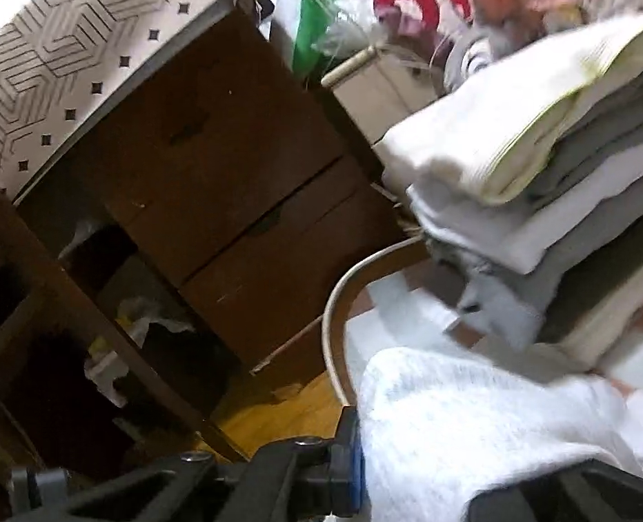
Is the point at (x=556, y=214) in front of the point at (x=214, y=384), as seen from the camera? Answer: yes
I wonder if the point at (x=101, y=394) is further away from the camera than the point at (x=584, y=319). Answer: yes
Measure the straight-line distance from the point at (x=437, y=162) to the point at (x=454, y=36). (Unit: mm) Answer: 620
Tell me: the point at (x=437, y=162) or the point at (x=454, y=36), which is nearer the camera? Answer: point at (x=437, y=162)
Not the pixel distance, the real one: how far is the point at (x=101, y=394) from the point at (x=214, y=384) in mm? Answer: 272
